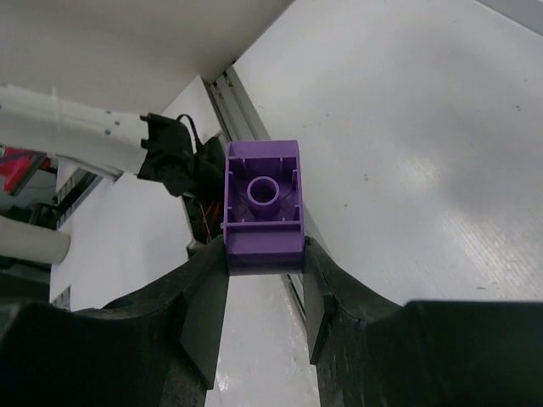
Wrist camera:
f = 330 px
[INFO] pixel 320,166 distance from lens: 0.44 m.
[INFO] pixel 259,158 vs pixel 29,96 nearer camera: Pixel 259,158.
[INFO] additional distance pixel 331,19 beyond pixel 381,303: 0.44 m.
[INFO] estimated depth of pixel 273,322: 0.39 m.
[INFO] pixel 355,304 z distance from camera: 0.07 m.
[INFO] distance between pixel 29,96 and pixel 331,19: 0.42 m.
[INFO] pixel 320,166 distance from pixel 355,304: 0.37 m.
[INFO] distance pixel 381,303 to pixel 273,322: 0.34 m.
